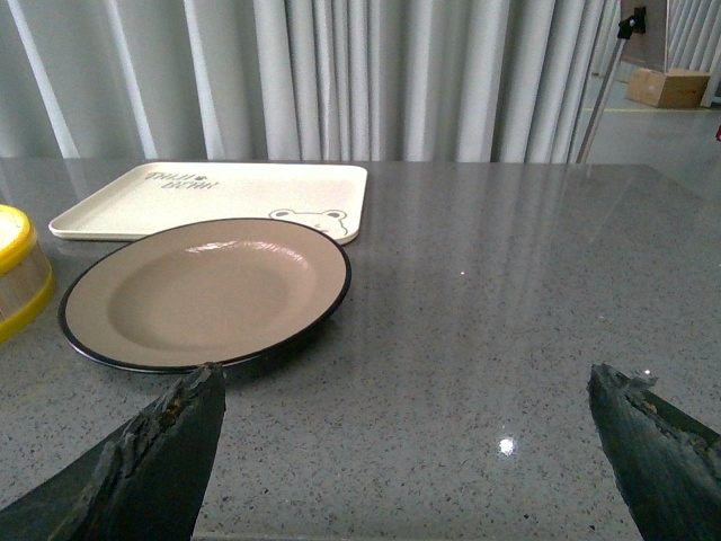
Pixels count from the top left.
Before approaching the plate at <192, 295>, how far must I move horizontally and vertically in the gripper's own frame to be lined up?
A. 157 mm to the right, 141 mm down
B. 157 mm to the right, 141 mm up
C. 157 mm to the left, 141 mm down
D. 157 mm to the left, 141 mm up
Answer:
C
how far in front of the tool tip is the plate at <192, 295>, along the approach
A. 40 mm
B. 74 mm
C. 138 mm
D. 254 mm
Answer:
D
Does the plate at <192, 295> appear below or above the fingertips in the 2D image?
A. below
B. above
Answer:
B
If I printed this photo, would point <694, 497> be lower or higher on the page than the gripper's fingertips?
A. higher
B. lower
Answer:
B
